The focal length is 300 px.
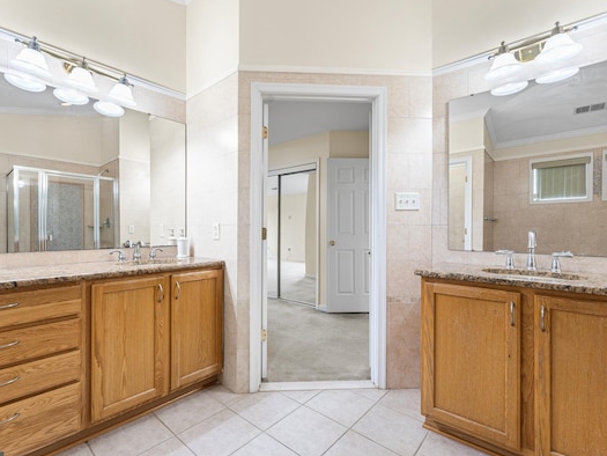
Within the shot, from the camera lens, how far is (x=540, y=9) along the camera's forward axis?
182 cm

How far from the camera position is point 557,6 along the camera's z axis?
1.77 m

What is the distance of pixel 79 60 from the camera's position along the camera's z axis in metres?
1.96

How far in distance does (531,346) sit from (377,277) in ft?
3.03

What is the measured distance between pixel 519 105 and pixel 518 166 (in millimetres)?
365

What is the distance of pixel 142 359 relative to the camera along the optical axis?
1.66m

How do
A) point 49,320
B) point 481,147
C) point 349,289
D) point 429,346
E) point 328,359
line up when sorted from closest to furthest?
1. point 49,320
2. point 429,346
3. point 481,147
4. point 328,359
5. point 349,289

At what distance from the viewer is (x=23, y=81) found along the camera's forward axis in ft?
5.73

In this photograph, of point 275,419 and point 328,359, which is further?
point 328,359

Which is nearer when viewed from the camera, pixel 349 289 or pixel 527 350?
pixel 527 350

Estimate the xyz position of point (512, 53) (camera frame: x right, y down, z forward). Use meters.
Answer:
(1.26, -1.05, 1.88)

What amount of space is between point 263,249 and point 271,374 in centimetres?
98

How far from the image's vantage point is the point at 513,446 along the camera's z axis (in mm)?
1378

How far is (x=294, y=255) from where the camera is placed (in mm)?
9649

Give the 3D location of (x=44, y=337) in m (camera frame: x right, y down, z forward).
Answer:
(-1.18, 0.50, 1.33)

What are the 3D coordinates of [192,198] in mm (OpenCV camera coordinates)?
(-876, -229, 2343)

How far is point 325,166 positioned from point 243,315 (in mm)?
2704

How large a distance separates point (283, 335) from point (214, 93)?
2.42 m

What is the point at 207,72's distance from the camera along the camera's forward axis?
7.45 feet

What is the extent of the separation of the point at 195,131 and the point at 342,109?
185 cm

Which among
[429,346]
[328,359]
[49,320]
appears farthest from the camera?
[328,359]

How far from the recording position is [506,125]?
1958 millimetres

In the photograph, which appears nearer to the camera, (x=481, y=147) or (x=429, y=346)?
(x=429, y=346)
